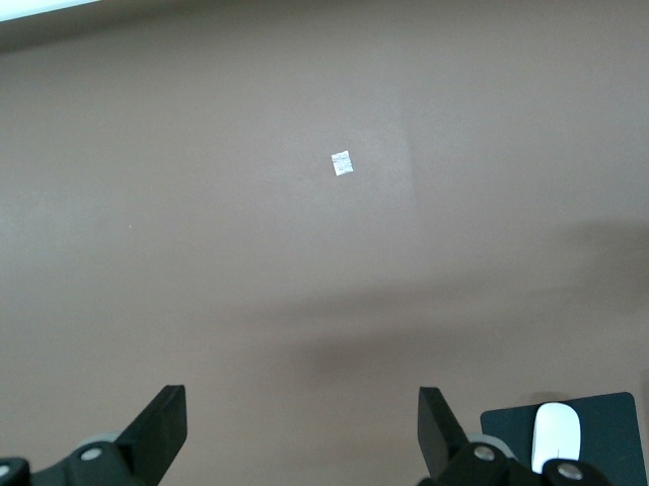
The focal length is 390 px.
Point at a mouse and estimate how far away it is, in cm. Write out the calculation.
Pixel: (558, 427)
Edges: (534, 437), (580, 439)
Span in the image = sqrt((580 - 534)^2 + (439 - 437)^2) = 46 px
Actual span ≈ 6.0 cm
Distance = focal length * actual span / span in the image = 390 * 6.0 / 46 = 50.9 cm
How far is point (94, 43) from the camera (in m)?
0.55
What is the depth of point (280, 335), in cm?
56.9
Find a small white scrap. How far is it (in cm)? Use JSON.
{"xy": [341, 159], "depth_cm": 53.8}
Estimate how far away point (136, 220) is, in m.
0.57
